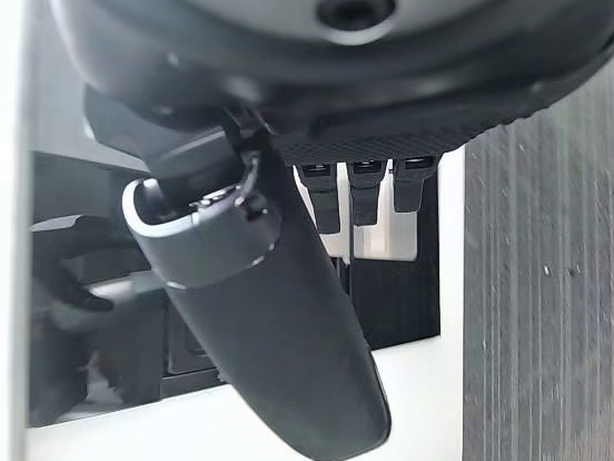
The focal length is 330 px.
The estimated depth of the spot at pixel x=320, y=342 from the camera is 74 mm.
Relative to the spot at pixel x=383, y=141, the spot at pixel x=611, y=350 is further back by 428 mm.
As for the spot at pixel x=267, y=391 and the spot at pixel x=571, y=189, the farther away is the spot at pixel x=571, y=189.
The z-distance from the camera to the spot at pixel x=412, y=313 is 535 mm.
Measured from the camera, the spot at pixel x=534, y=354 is 582 mm away.
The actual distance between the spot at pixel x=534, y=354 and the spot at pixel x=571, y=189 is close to 302 mm.
